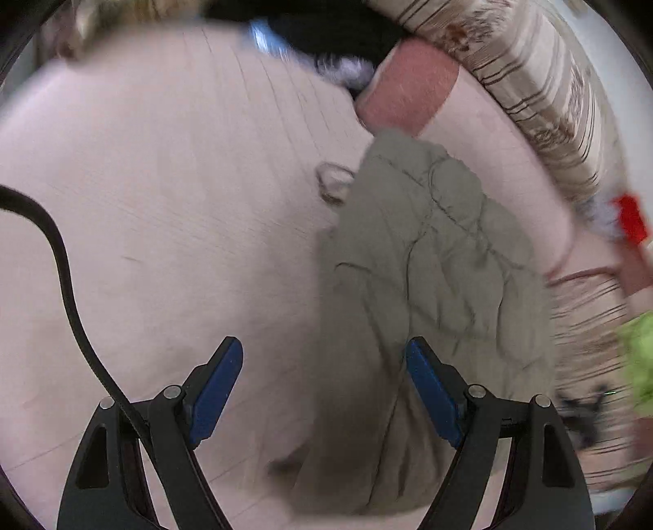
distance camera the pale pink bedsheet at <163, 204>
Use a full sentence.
The distance from the camera to the pale pink bedsheet at <163, 204> is 153 mm.
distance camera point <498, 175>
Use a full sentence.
The distance from the camera to point <498, 175> is 393 mm.
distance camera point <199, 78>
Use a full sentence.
The distance from the camera to point <199, 78> is 199 mm.
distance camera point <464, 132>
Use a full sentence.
The distance from the camera to point <464, 132> is 348 mm.
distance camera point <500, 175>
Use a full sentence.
The distance from the camera to point <500, 175> is 391 mm.
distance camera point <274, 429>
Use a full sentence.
The distance from the camera to point <274, 429> is 142 mm.
